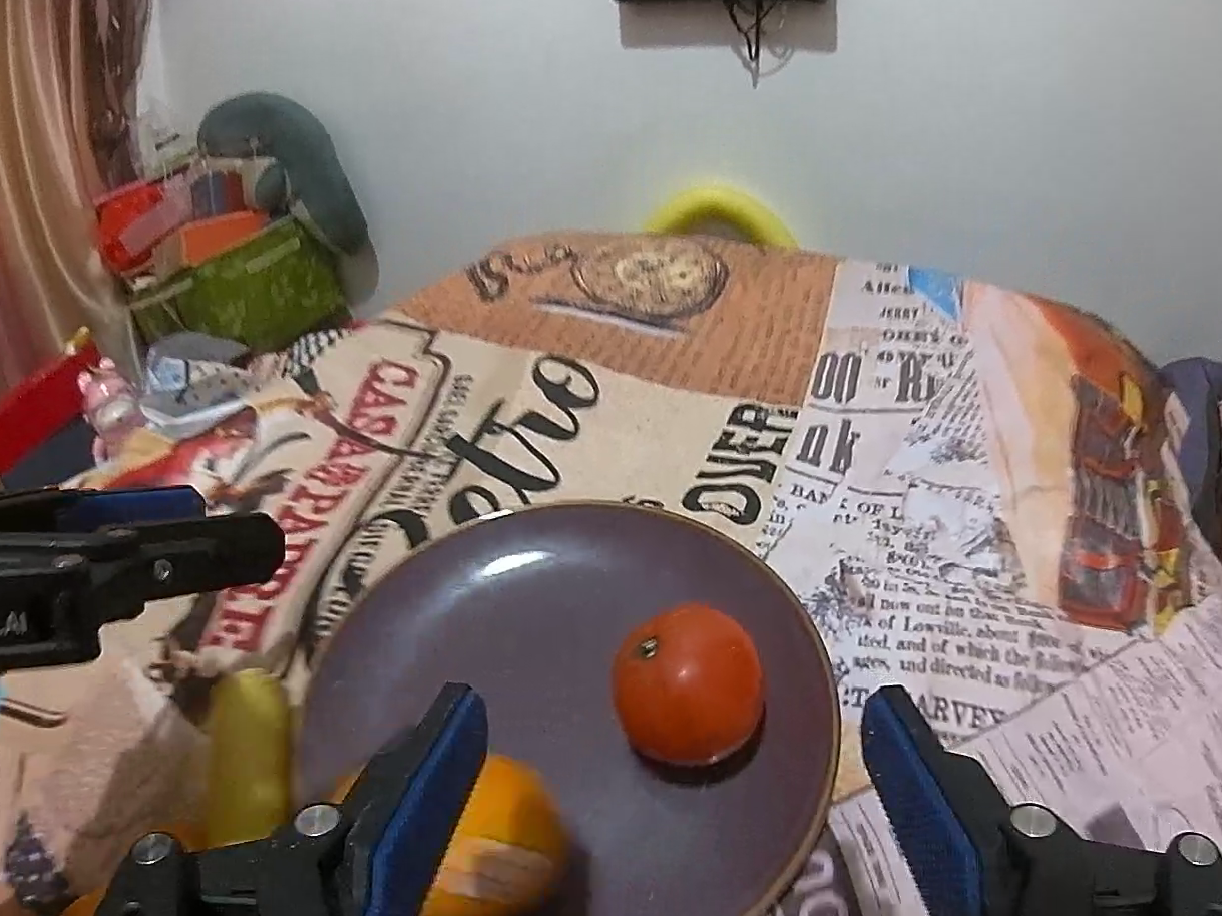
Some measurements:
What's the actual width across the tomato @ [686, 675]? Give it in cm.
I'd say 4.5 cm.
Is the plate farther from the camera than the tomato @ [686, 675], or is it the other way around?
I think the plate.
